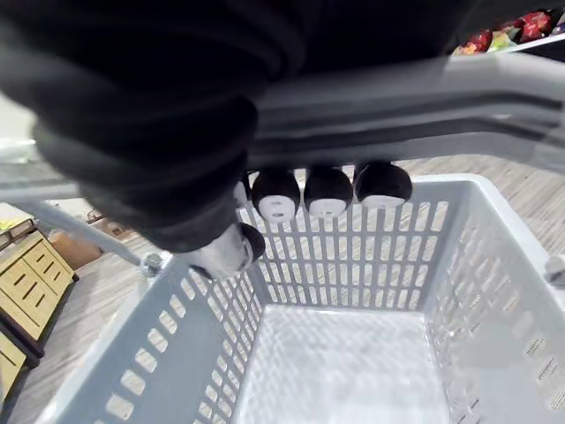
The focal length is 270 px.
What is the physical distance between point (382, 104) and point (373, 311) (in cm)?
35.1

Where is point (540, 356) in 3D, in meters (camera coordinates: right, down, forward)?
(0.133, 0.067, 0.130)

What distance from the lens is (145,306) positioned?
0.186 m

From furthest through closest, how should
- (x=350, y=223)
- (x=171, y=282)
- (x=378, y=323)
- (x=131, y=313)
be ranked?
1. (x=378, y=323)
2. (x=350, y=223)
3. (x=171, y=282)
4. (x=131, y=313)

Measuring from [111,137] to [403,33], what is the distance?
0.202 feet

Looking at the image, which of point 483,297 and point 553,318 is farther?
point 483,297

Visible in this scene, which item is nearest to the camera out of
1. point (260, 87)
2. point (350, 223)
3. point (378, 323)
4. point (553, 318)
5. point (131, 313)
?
point (260, 87)

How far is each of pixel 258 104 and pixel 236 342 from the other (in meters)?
0.295

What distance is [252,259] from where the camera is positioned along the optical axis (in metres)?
0.100

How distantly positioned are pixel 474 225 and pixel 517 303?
0.083m

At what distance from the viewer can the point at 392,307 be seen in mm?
350

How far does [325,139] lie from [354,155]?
0.011m

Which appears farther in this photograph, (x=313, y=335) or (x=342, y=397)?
(x=313, y=335)

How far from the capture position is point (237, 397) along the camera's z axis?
0.993ft

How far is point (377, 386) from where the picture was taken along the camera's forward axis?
29.5 cm

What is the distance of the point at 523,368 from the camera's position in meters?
0.149

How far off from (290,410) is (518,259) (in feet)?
0.869

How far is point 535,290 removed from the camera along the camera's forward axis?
0.453 feet

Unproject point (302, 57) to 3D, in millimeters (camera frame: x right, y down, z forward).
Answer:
(6, -36, 59)

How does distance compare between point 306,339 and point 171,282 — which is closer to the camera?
point 171,282

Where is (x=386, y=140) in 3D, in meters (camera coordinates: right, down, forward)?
(0.029, -0.022, 0.071)

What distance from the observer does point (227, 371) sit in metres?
0.283

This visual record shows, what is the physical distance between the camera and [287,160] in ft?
0.270
